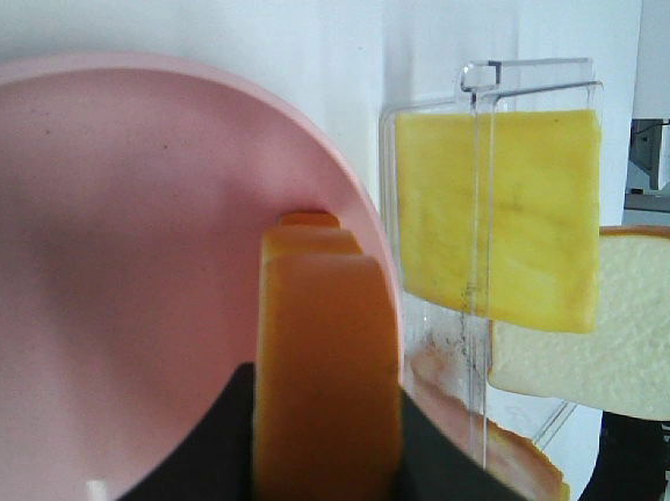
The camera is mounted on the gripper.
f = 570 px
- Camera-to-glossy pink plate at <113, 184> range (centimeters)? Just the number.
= 14.7
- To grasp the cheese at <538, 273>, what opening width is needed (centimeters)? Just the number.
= 7.8
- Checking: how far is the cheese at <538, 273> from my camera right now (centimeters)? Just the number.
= 21.1
